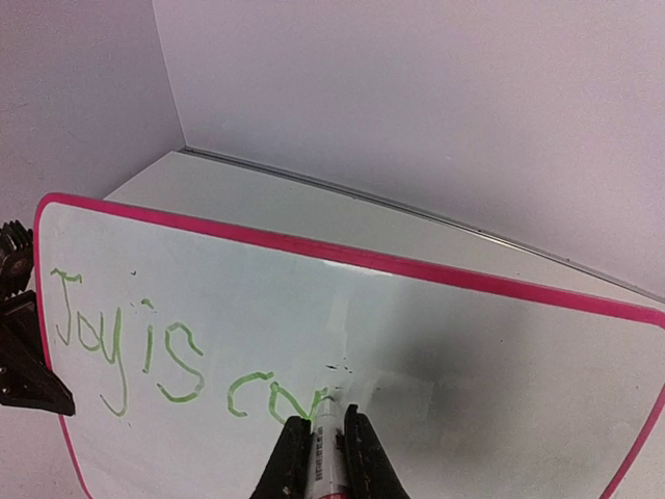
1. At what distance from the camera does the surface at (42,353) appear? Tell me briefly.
Estimated at 7.8 in.
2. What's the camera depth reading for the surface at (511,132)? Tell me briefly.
It's about 16.3 in away.
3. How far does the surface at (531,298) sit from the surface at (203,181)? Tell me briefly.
25.1 in or so.
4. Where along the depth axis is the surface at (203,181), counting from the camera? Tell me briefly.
That's 25.7 in.
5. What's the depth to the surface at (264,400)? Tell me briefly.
Roughly 5.9 in.
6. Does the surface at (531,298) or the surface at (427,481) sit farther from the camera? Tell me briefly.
Probably the surface at (427,481).
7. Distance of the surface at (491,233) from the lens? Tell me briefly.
The depth is 20.3 in.
